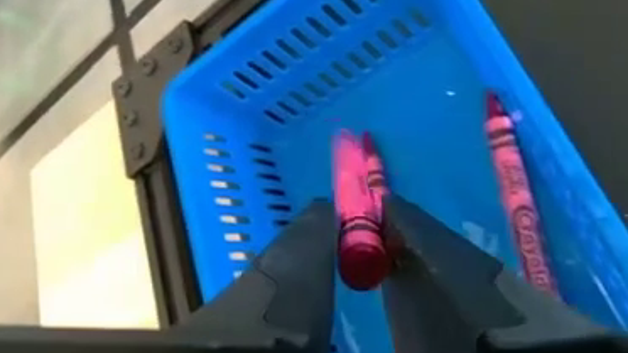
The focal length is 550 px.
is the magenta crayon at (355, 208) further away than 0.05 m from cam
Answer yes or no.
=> yes
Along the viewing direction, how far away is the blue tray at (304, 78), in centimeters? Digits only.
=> 21.7
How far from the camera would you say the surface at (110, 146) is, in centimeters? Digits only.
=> 31.9
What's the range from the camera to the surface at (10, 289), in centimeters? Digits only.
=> 180.3
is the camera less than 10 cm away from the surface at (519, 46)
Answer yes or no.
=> no
